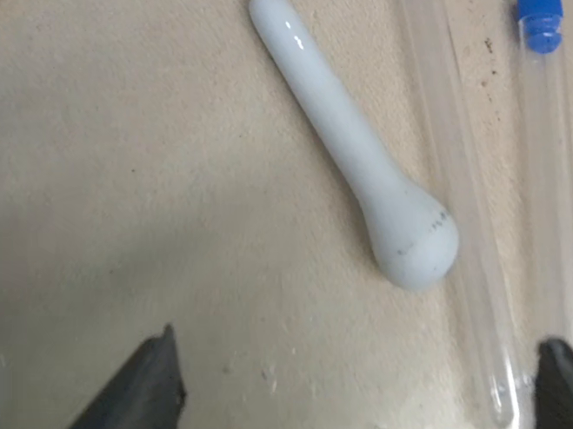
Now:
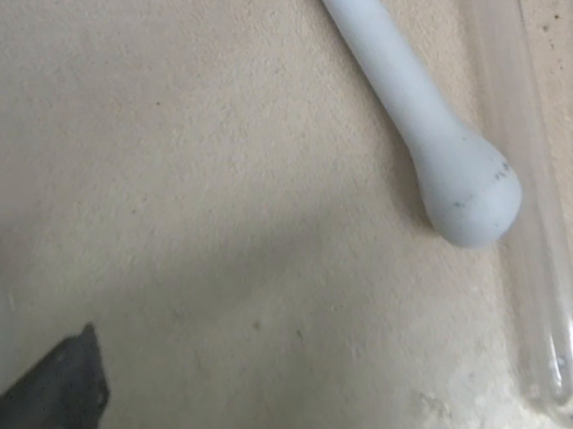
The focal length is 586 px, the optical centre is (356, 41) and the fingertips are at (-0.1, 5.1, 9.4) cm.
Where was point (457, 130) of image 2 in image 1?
[400, 184]
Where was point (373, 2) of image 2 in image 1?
[326, 71]
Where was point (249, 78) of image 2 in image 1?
[216, 143]
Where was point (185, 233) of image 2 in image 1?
[159, 288]
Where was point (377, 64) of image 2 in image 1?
[330, 128]
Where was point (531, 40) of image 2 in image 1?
[470, 95]
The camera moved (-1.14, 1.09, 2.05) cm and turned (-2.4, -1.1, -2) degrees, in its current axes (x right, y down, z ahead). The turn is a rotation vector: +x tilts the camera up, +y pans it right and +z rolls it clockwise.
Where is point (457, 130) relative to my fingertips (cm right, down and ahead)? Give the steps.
Match in image 1: (400, 184)
Lens distortion: small
Corrected for the turn = (400, 184) rotated by (2.4, 1.1, 2) degrees = (406, 160)
Shift in x = 406 - 457 = -51 px
Pixels from centre = 406 - 356 = 50 px
Depth = (focal length · move right - pixels from centre · move ahead) / shift = (586 · (-1.14) - 50 · 2.05) / (-51) = (-668.04 - 102.5) / (-51) = -770.54 / (-51) = 15.1 cm
Right of the camera ≈ 2.6 cm
Down from the camera ≈ 2.1 cm
From the fingertips = (right, down, depth) - fingertips = (2.6, 2.1, 15.1) - (-0.1, 5.1, 9.4) = (2.7, -3.0, 5.7) cm
Between the fingers? no
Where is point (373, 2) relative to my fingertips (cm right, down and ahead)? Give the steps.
Match in image 1: (326, 71)
Lens distortion: small, but non-square pixels can throw off triangulation
Estimated depth ≈ 16.6 cm
Right of the camera = (x - centre x) · depth / focal length = (373 - 356) · 16.6 / 586 = 0.5 cm
Down from the camera = (y - centre y) · depth / focal length = (2 - 41) · 16.6 / 586 = -1.1 cm
From the fingertips = (right, down, depth) - fingertips = (0.5, -1.1, 16.6) - (-0.1, 5.1, 9.4) = (0.6, -6.2, 7.2) cm
Between the fingers? no
